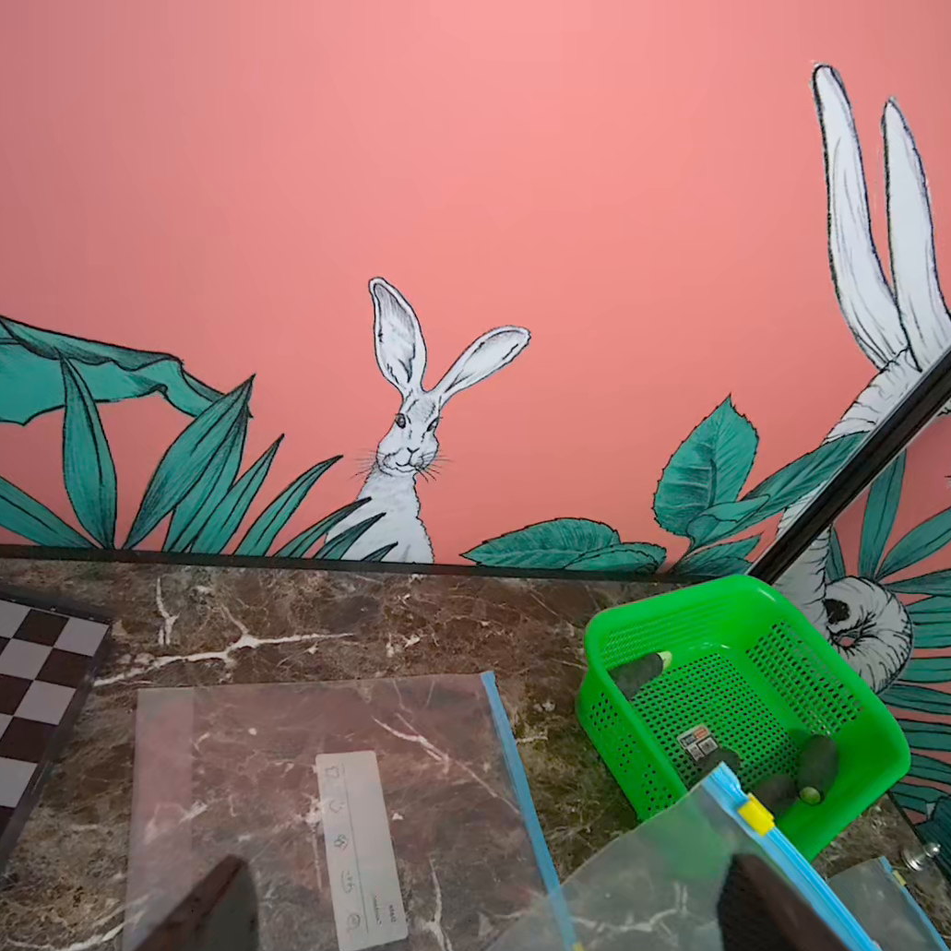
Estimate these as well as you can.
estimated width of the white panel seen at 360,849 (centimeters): 5
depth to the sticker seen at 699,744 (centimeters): 70
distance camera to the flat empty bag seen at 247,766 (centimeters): 49
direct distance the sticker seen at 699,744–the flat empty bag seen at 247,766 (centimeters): 48
